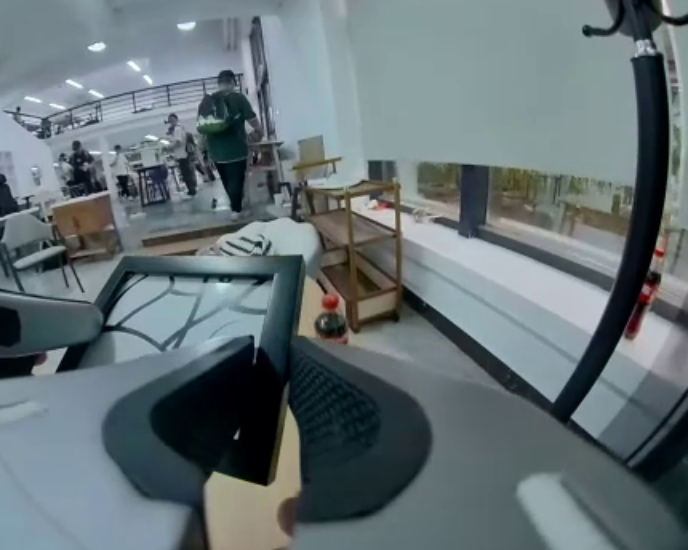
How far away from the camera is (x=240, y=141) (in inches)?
79.10

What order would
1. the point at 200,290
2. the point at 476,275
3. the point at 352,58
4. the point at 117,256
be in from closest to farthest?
the point at 200,290 → the point at 476,275 → the point at 352,58 → the point at 117,256

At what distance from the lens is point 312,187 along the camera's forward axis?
118.9 cm

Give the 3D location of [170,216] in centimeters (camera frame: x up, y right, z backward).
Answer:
(65.1, -212.7, -241.9)

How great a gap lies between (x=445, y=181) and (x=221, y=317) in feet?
5.198

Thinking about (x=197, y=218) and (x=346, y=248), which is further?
(x=197, y=218)

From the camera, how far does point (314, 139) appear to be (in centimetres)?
190.6

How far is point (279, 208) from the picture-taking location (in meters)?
1.711

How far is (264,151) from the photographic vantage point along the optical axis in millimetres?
2392

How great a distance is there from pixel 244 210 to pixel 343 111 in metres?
1.599

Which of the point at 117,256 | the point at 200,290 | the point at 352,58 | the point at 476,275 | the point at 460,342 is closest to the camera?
the point at 200,290

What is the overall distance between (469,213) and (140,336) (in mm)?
1296

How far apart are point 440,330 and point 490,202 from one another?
0.643 m

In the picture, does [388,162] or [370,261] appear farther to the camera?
[388,162]

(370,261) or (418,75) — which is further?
(370,261)

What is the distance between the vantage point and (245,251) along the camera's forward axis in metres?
1.290

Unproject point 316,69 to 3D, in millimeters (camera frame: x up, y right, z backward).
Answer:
(1574, -129, -1453)

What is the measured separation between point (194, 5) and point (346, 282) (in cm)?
303.4

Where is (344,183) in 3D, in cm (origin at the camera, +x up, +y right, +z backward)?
(46.0, 1.7, -117.9)

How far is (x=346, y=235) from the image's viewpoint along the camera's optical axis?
1.115 metres

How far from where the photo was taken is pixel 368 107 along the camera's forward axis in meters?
1.411

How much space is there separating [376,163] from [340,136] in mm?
352

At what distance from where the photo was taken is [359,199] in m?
1.829
